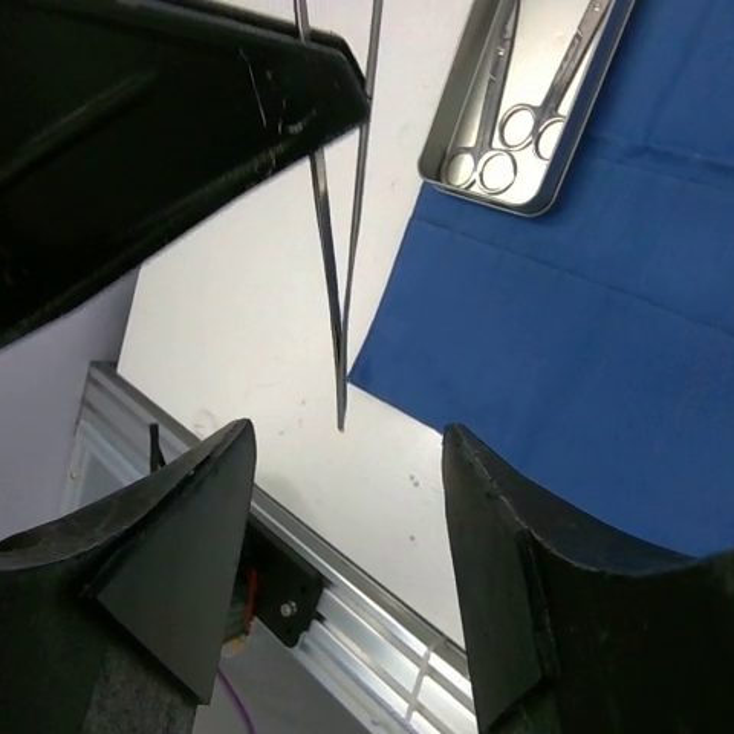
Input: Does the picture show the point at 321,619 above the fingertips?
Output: no
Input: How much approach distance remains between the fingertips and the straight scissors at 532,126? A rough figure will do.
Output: 27 cm
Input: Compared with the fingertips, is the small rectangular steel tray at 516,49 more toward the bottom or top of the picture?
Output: top
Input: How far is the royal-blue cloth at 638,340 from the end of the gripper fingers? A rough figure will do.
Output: 24 cm
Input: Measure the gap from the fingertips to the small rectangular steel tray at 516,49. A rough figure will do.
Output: 33 cm
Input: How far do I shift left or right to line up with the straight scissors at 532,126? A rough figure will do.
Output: 11 cm to the right
